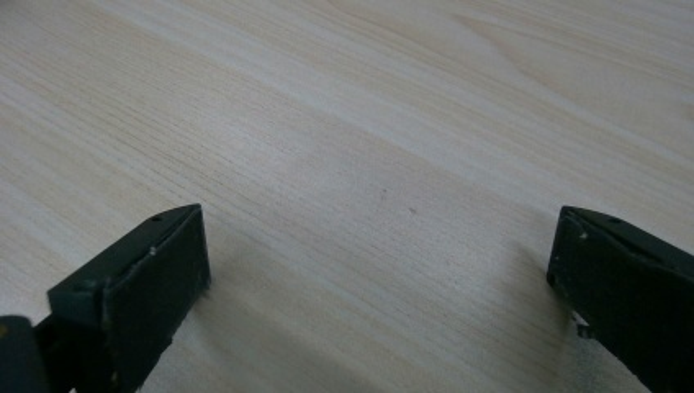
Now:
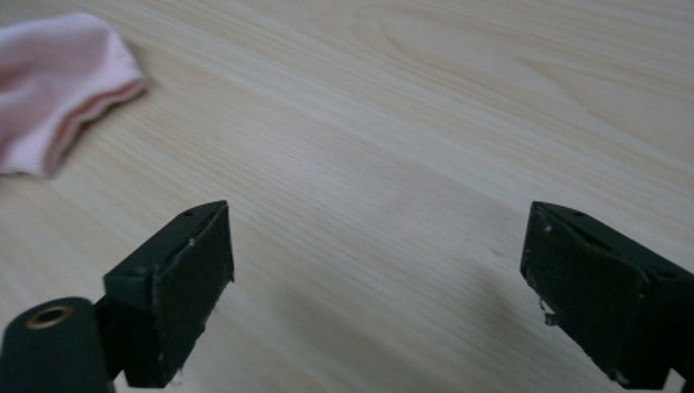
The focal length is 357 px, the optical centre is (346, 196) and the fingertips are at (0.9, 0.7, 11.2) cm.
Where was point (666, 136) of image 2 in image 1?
[590, 95]
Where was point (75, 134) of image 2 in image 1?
out of view
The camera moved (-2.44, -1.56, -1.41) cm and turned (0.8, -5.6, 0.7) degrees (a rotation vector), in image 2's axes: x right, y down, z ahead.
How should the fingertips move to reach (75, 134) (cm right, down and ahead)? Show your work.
Same point in image 1: out of view, so can't triangulate
Estimated depth ≈ 16.3 cm
Right of the camera = (x - centre x) × depth / focal length = (75 - 346) × 16.3 / 357 = -12.4 cm
Down from the camera = (y - centre y) × depth / focal length = (134 - 196) × 16.3 / 357 = -2.8 cm
Offset = (right, down, depth) - fingertips = (-12.4, -2.8, 16.3) - (0.9, 0.7, 11.2) = (-13.3, -3.5, 5.1) cm
Between the fingers? no
